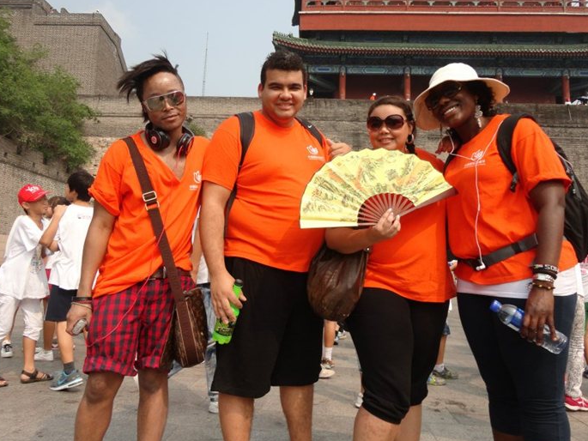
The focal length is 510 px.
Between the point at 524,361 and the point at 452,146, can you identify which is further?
the point at 452,146

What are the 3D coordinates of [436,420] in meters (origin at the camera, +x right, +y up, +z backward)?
(0.92, -1.29, -3.31)

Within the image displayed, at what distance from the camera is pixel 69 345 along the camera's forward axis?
3875 mm

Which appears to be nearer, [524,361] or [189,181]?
[524,361]

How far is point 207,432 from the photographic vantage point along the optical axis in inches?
113

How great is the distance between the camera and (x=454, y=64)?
2119 millimetres

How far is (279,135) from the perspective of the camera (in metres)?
2.12

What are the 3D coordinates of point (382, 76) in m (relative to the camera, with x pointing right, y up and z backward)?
(4.70, 7.67, -27.03)

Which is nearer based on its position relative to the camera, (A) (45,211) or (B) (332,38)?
(A) (45,211)

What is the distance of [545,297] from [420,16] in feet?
88.3

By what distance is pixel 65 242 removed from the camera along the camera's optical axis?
423 centimetres

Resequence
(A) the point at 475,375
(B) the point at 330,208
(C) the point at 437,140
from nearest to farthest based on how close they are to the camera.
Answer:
(B) the point at 330,208, (A) the point at 475,375, (C) the point at 437,140

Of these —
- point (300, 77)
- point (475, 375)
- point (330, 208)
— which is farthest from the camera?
point (475, 375)

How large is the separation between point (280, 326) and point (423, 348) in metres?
0.56

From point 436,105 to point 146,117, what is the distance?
1265 millimetres

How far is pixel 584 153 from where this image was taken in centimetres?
2370

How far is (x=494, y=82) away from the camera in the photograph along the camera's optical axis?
211 cm

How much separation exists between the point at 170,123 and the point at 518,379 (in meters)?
1.71

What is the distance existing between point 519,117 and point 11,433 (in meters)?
2.95

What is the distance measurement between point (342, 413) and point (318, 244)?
1.81m

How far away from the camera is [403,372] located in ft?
5.99

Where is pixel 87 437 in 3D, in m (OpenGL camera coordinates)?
(-0.80, -0.83, -1.94)

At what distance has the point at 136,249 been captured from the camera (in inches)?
80.4
